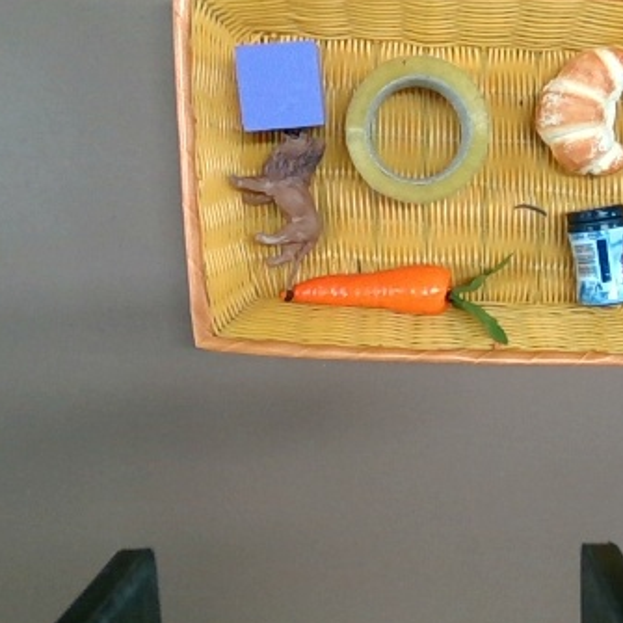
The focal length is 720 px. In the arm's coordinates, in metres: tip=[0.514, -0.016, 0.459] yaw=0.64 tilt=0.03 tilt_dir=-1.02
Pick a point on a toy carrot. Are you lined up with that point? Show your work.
Toy carrot: at (408, 291)
Where the gripper would land: (401, 292)
Error right in the picture ≈ 0.006 m
Error up in the picture ≈ 0.001 m
Picture right, in the arm's axes = (cos(yaw), sin(yaw)) = (cos(0.64), sin(0.64)) = (0.802, 0.597)
Picture up, in the arm's axes = (-sin(yaw), cos(yaw)) = (-0.597, 0.802)
Move = error right × picture right + error up × picture up = 0.006 × (0.802, 0.597) + 0.001 × (-0.597, 0.802) = (0.004, 0.004) m
Target = tip + move = (0.514, -0.016) + (0.004, 0.004) = (0.518, -0.012) m
Distance to move = √(0.004² + 0.004²) = 0.006 m
Lined up (within 0.02 m)? 0.006 < 0.02, so yes
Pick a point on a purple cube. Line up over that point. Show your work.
Purple cube: at (279, 88)
Where the gripper would land: (401, 292)
Error right in the picture ≈ -0.086 m
Error up in the picture ≈ 0.158 m
Picture right, in the arm's axes = (cos(yaw), sin(yaw)) = (cos(0.64), sin(0.64)) = (0.802, 0.597)
Picture up, in the arm's axes = (-sin(yaw), cos(yaw)) = (-0.597, 0.802)
Move = error right × picture right + error up × picture up = -0.086 × (0.802, 0.597) + 0.158 × (-0.597, 0.802) = (-0.163, 0.075) m
Target = tip + move = (0.514, -0.016) + (-0.163, 0.075) = (0.351, 0.059) m
Distance to move = √((-0.163)² + 0.075²) = 0.179 m
Lined up to begin with (within 0.02 m)? 0.179 ≥ 0.02, so no
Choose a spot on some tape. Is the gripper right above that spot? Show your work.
Tape: at (434, 73)
Where the gripper would land: (401, 292)
Error right in the picture ≈ 0.028 m
Error up in the picture ≈ 0.170 m
Picture right, in the arm's axes = (cos(yaw), sin(yaw)) = (cos(0.64), sin(0.64)) = (0.802, 0.597)
Picture up, in the arm's axes = (-sin(yaw), cos(yaw)) = (-0.597, 0.802)
Move = error right × picture right + error up × picture up = 0.028 × (0.802, 0.597) + 0.170 × (-0.597, 0.802) = (-0.079, 0.153) m
Target = tip + move = (0.514, -0.016) + (-0.079, 0.153) = (0.435, 0.137) m
Distance to move = √((-0.079)² + 0.153²) = 0.172 m
Lined up (within 0.02 m)? 0.172 ≥ 0.02, so no
